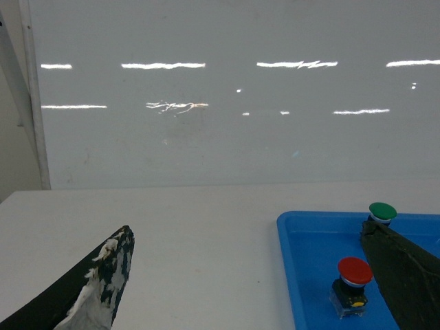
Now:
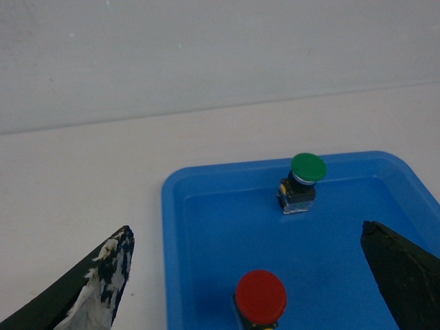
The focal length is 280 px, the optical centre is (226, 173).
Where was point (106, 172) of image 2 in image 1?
[234, 213]
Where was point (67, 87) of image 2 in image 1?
[210, 161]
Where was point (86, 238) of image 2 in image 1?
[225, 248]
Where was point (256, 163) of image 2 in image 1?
[342, 213]
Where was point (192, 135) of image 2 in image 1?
[291, 196]
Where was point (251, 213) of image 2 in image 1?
[339, 247]
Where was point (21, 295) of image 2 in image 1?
[190, 273]
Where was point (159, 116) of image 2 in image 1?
[265, 184]
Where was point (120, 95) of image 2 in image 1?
[241, 169]
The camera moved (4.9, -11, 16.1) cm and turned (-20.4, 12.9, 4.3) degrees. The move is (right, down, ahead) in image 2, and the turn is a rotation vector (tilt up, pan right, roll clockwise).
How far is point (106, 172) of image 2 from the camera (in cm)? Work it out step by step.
Same point in image 1: (234, 213)
Lens distortion: small
Without the rotation = (234, 213) rotated by (20.4, -12.9, -4.3) degrees = (169, 113)
Shift in x = 169 - 106 = 63 px
Pixels from centre = 169 - 226 = -57 px
Depth = (focal length * move right - pixels from centre * move ahead) / shift = (280 * 4.9 - (-57) * 16.1) / 63 = (1372 - (-917.7)) / 63 = 2289.7 / 63 = 36.3 cm
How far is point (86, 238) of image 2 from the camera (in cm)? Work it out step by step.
Same point in image 1: (225, 248)
Lens distortion: small
Without the rotation = (225, 248) rotated by (20.4, -12.9, -4.3) degrees = (163, 149)
Shift in y = 149 - 238 = -89 px
Pixels from centre = 149 - 173 = -24 px
Depth = (focal length * move down - pixels from centre * move ahead) / shift = (280 * (-11) - (-24) * 16.1) / (-89) = (-3080 - (-386.4)) / (-89) = -2693.6 / (-89) = 30.3 cm
